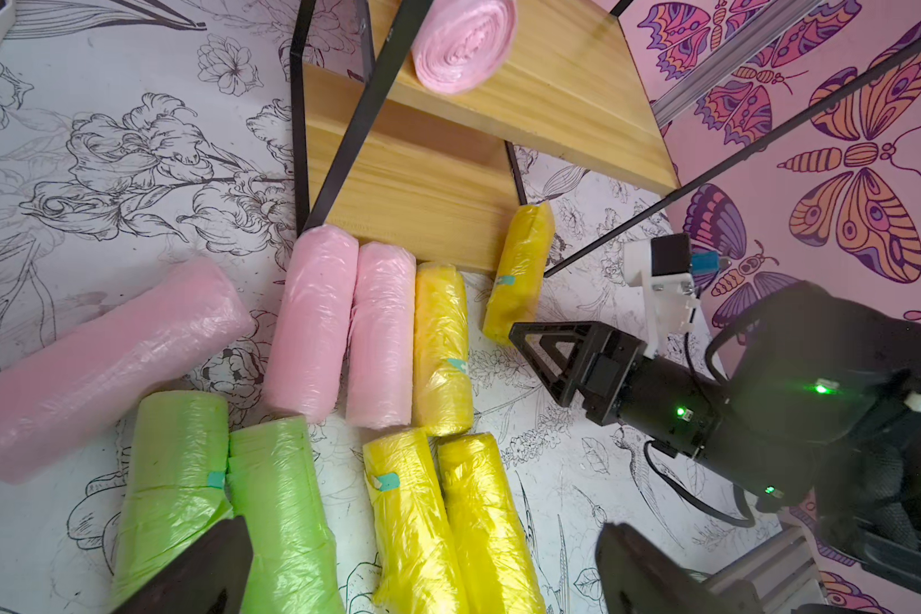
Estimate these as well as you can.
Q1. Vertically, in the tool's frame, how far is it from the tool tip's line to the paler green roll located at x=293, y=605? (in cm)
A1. Approximately 13.6 centimetres down.

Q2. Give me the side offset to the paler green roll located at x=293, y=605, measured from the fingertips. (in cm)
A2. About 7.4 centimetres to the left.

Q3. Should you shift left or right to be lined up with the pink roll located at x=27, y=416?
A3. Left, I think.

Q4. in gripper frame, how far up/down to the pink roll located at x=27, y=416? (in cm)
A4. The gripper's vertical error to the pink roll located at x=27, y=416, expressed in its own frame, is 3.2 centimetres down.

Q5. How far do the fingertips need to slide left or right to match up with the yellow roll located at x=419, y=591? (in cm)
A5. 0.5 centimetres to the left.

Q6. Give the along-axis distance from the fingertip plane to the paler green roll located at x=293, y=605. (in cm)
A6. The paler green roll located at x=293, y=605 is 6.0 centimetres ahead.

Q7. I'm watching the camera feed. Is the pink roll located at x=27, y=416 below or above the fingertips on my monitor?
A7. The pink roll located at x=27, y=416 appears above the fingertips in the picture.

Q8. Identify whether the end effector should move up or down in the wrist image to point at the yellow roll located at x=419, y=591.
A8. Needs to go down.

